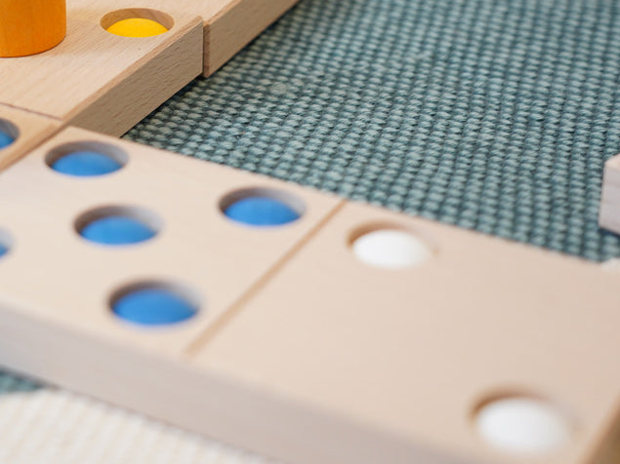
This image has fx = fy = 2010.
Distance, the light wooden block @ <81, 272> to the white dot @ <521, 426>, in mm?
95 millimetres
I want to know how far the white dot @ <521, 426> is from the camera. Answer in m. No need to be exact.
0.38 metres
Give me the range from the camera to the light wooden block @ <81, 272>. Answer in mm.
416 millimetres
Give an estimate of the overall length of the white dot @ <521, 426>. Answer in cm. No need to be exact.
2 centimetres
